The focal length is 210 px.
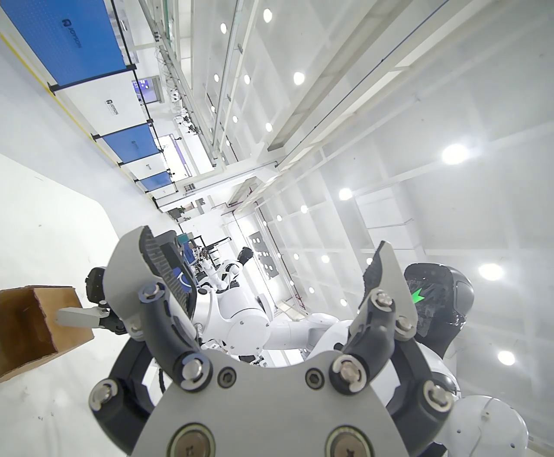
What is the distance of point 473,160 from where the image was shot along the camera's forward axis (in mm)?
2727

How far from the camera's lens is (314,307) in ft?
25.63

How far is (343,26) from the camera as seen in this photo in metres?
2.81

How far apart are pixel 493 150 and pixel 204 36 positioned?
22.465 feet

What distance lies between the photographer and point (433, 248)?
12.268 feet

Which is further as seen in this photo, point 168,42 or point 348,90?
point 168,42

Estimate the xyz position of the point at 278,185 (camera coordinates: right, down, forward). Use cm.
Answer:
(30.2, -166.7, 705.1)

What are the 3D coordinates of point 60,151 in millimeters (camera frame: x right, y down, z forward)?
(-2491, -986, 2285)

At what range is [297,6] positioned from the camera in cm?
323.1

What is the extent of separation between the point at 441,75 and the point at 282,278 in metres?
7.02

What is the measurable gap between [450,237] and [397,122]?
214.3 centimetres

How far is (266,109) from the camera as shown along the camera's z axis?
203.68 inches

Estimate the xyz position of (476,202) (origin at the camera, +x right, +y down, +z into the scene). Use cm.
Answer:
(308.1, -46.9, 289.7)

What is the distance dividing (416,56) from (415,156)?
1.43m

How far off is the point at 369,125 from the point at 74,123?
507.0 centimetres

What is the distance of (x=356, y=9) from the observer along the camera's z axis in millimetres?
2579

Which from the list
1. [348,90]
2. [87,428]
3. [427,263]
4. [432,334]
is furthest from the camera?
[348,90]

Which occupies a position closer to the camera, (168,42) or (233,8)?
(233,8)

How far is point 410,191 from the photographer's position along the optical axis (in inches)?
145.48

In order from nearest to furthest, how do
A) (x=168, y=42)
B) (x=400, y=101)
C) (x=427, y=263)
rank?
1. (x=427, y=263)
2. (x=400, y=101)
3. (x=168, y=42)

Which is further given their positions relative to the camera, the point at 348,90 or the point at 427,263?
the point at 348,90

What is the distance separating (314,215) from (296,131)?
7.571 ft

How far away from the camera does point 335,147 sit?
15.171 ft
